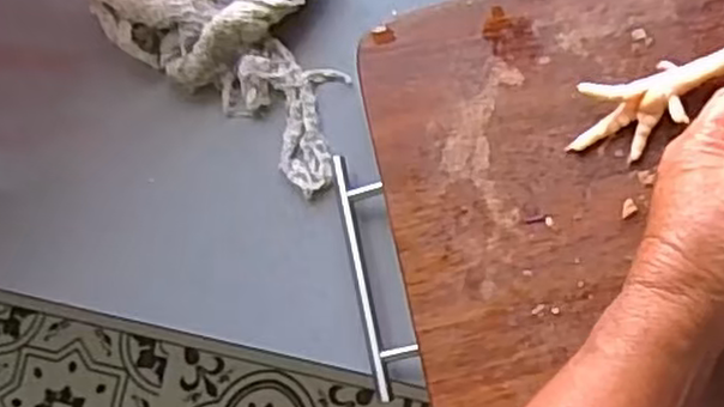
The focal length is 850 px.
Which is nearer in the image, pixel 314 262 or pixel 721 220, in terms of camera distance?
pixel 721 220

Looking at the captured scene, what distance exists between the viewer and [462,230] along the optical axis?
464mm

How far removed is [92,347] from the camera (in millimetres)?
1447

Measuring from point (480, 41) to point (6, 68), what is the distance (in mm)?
376

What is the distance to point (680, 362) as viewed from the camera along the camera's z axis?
0.338 metres

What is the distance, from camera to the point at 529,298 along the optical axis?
1.469 ft

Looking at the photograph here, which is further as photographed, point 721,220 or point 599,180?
point 599,180

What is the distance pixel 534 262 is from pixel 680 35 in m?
0.146

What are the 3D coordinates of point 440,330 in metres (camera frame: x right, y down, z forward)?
(0.044, 0.070, 0.458)

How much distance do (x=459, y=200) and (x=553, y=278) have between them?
0.067 metres

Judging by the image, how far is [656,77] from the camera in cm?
43.0

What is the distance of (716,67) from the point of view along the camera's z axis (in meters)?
0.422

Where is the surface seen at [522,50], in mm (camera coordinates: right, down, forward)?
(89, -84, 468)

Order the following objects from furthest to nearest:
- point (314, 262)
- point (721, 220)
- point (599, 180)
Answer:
point (314, 262) > point (599, 180) > point (721, 220)

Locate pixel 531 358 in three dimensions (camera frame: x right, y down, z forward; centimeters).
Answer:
(9.1, 8.3, 44.3)

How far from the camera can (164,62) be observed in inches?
21.13

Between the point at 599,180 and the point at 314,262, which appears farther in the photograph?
the point at 314,262

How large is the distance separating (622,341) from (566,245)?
11.0 cm

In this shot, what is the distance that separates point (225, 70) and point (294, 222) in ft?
0.334

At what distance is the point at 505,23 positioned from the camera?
47.2cm

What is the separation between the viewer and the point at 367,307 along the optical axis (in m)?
0.493

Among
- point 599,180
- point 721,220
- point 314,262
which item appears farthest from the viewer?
point 314,262

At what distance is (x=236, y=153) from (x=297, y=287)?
93 millimetres
